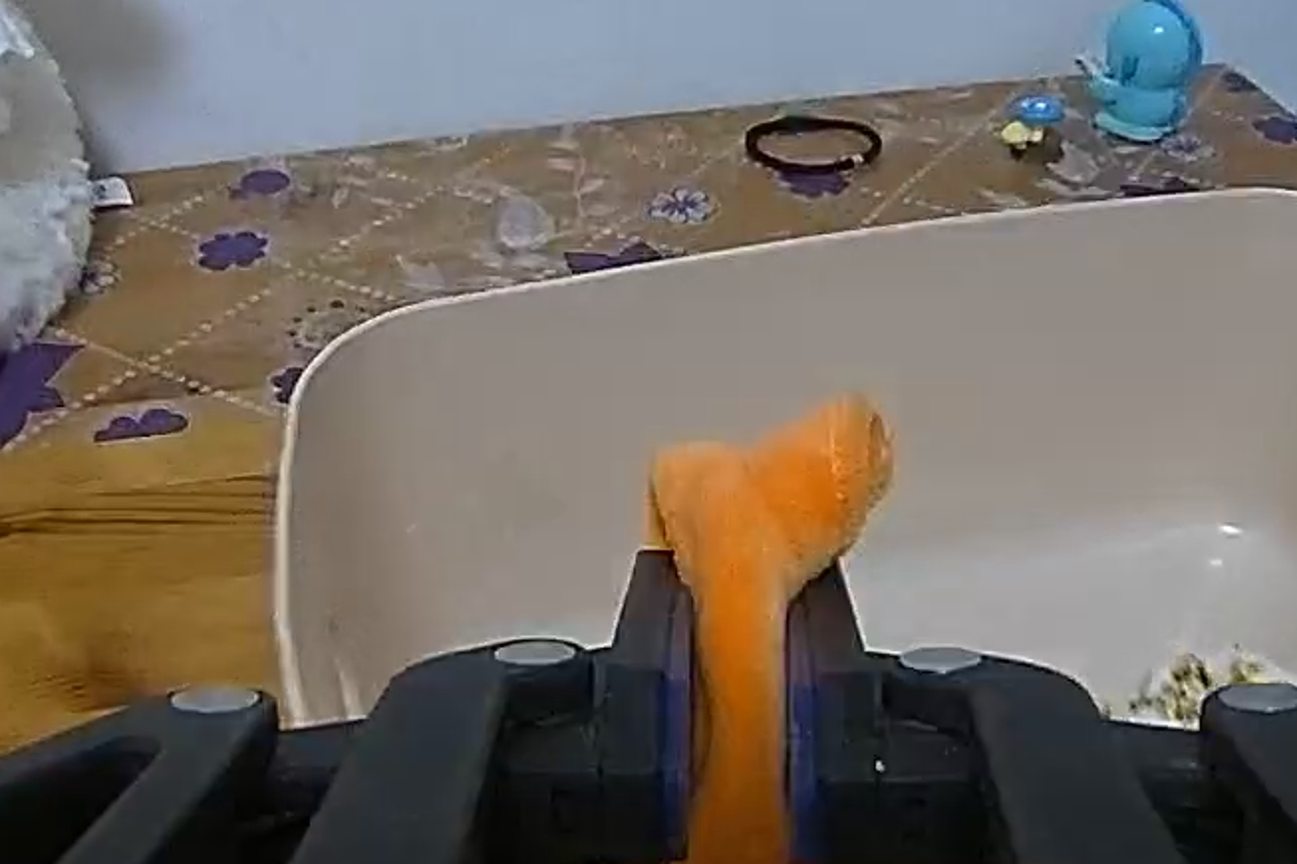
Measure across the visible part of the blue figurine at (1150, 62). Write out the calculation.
True size ~ 7.3 cm
Opposite edges: (1115, 140), (1178, 1)
Apparent size = sqrt((1178 - 1115)**2 + (140 - 1)**2) = 153 px
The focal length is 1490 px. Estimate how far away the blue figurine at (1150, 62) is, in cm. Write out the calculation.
Depth = focal length * true size / apparent size = 1490 * 7.3 / 153 = 71.1 cm
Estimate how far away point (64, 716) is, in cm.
35.9
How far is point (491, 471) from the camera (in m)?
0.35
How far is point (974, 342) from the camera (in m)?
0.39
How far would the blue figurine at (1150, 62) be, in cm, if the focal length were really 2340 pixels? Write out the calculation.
Depth = focal length * true size / apparent size = 2340 * 7.3 / 153 = 111.6 cm
